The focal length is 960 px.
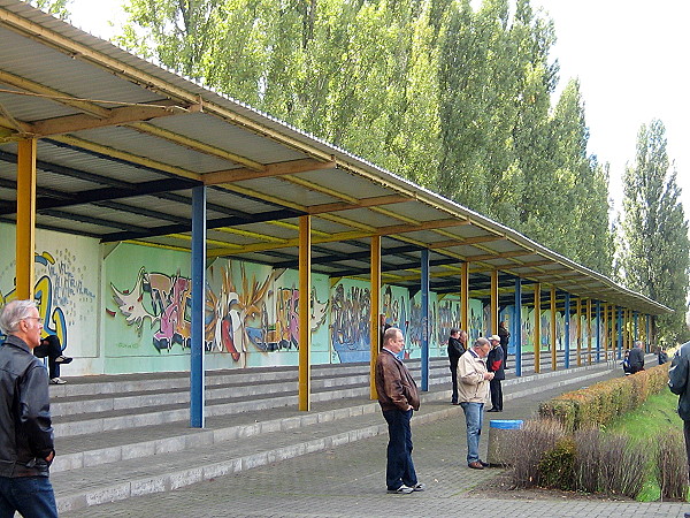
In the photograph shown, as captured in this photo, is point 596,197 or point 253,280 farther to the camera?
point 596,197

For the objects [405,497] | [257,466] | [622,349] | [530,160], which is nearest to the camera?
[405,497]

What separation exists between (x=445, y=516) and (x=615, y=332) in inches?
2735

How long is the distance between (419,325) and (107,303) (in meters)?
21.2

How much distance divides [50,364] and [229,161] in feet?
19.2

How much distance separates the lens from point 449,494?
35.4ft

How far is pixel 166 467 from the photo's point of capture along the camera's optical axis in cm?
1174

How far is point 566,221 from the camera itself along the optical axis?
150 feet

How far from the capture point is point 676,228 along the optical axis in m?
73.8

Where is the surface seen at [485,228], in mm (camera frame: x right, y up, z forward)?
(3156, 683, 21547)

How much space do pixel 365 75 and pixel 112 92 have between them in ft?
63.2

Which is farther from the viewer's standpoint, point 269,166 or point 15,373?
point 269,166

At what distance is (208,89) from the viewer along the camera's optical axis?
10.5m

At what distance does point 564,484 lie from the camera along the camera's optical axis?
36.1ft

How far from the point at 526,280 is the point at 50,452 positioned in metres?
32.9

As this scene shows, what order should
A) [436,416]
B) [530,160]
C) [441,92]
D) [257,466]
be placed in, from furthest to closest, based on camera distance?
[530,160], [441,92], [436,416], [257,466]

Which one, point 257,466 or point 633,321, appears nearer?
point 257,466

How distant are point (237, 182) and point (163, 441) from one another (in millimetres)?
4206

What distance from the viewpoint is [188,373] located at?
22.2 m

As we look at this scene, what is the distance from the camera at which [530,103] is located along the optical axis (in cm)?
4444

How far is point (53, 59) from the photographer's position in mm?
9133

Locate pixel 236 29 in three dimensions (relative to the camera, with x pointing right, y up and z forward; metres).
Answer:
(-2.72, 5.74, 24.06)

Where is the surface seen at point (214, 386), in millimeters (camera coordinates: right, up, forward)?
(-2850, -2774, 21000)
